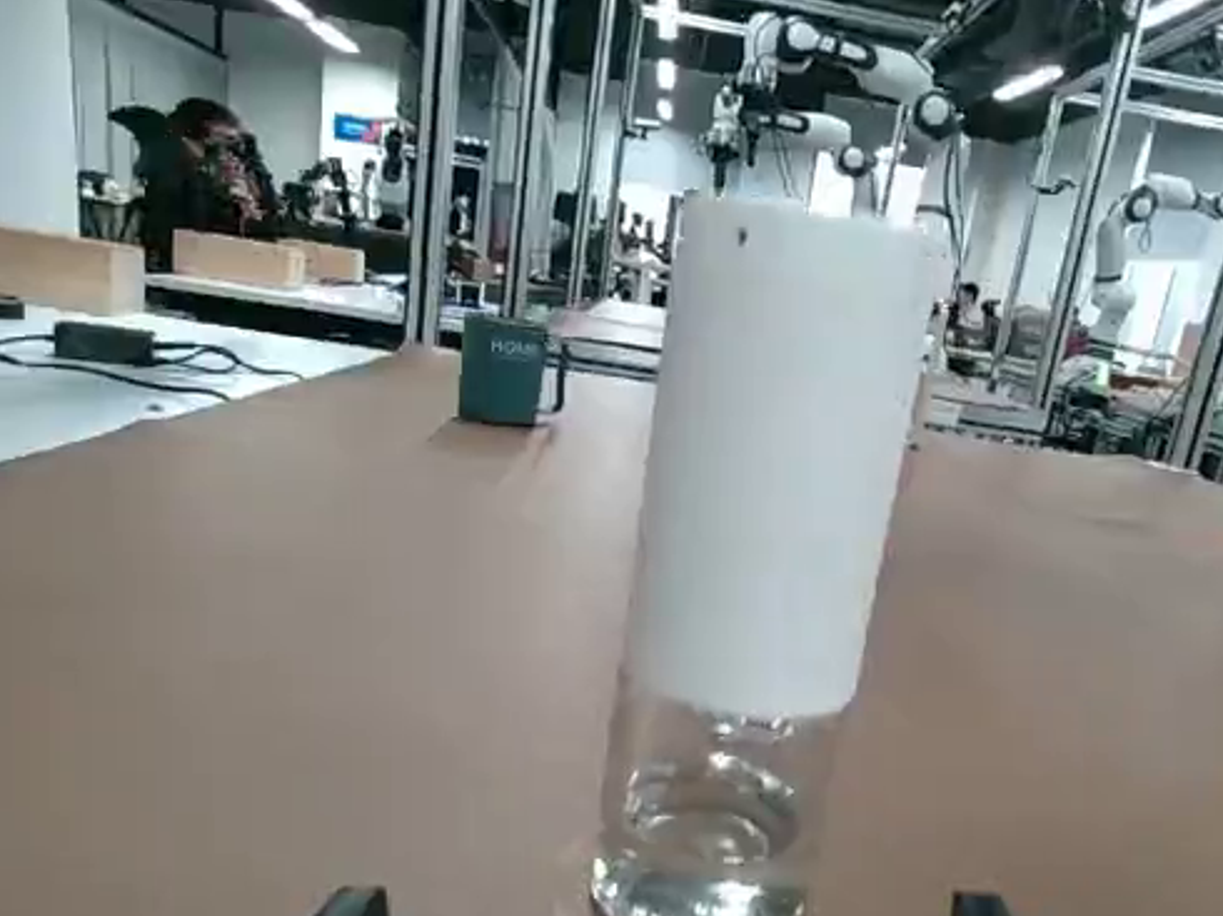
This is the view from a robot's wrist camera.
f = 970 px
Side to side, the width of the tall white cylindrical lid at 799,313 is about 2 in.
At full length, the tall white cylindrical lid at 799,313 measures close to 4 in.
